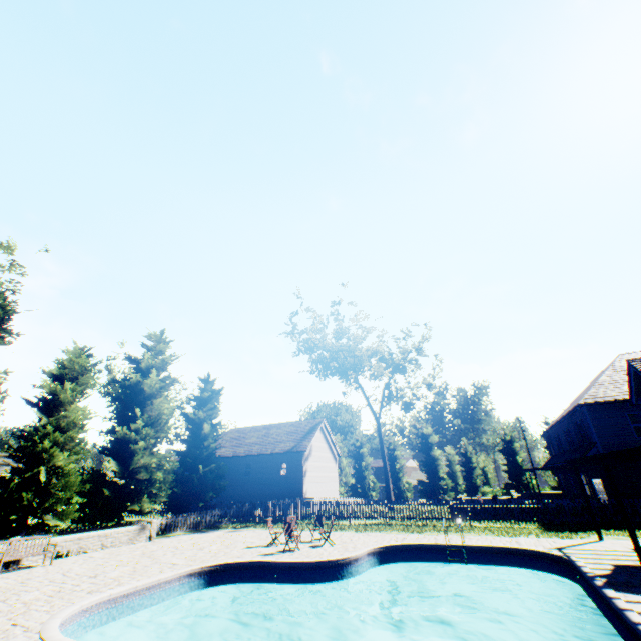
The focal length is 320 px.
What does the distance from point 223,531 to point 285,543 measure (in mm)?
7038

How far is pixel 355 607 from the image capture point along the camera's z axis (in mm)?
11961

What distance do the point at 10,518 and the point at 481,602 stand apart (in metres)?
20.8

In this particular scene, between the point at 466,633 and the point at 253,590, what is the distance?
7.98 metres

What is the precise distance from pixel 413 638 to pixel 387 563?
268 centimetres

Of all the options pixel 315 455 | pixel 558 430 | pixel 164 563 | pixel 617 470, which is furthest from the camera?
pixel 315 455

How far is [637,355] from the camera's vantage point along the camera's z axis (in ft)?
84.0

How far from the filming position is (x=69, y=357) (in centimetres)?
1802

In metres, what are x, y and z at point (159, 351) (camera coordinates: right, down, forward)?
(-12.37, 2.35, 24.66)

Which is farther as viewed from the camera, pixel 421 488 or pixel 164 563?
pixel 421 488

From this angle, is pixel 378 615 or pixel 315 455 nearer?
pixel 378 615

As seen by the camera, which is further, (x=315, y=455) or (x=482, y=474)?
(x=482, y=474)

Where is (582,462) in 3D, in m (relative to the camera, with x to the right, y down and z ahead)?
(11.40, 6.17, 13.95)

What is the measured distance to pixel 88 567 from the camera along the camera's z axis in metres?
12.3

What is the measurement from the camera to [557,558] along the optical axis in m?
11.7

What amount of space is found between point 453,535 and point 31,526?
816 inches

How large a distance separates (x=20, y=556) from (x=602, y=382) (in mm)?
34469

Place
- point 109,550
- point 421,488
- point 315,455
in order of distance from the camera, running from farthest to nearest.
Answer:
1. point 421,488
2. point 315,455
3. point 109,550

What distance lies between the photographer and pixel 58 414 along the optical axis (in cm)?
1767

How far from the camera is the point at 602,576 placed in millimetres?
9102

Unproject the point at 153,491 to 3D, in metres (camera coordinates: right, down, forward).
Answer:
(-11.39, 11.66, 21.89)

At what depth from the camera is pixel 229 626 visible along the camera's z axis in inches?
452

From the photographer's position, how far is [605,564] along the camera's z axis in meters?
10.3
